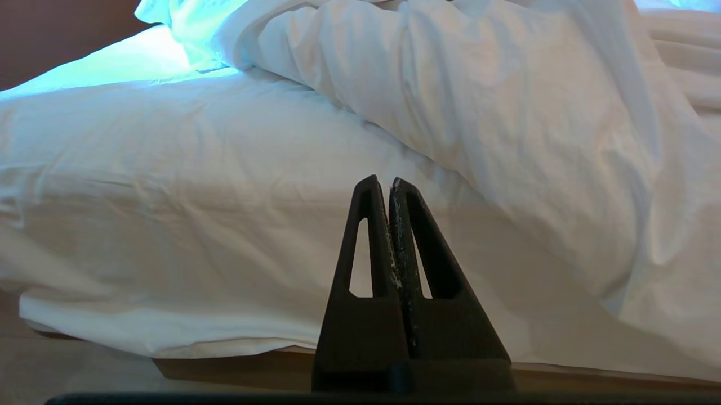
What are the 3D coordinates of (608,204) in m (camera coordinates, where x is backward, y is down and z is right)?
(-0.259, 0.001, 0.178)

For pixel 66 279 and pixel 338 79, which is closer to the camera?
pixel 338 79

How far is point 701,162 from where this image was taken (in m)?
0.26

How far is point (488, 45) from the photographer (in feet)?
0.98

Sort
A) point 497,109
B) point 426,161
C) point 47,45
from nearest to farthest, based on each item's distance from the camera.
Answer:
point 497,109
point 426,161
point 47,45

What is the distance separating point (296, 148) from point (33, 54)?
1.45m

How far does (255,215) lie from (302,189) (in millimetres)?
59

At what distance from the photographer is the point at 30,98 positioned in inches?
19.26

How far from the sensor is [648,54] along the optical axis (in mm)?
302

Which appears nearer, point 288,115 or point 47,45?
point 288,115

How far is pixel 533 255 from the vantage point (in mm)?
366

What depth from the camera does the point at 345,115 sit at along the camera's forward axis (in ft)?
1.37

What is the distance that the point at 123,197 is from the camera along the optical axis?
401 millimetres

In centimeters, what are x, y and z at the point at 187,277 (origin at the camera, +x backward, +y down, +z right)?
(-45.4, 9.4, -21.9)

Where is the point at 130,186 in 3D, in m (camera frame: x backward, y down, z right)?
(-0.395, -0.018, -0.254)

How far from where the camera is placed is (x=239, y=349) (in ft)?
1.55

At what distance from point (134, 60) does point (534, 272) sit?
0.69m

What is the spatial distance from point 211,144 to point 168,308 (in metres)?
0.24

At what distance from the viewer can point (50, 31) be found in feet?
4.29

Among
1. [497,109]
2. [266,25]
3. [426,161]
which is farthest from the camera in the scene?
[266,25]

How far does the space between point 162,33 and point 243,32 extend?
1.295ft

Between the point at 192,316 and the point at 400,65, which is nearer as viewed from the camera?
the point at 400,65

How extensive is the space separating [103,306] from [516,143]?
56.1 centimetres
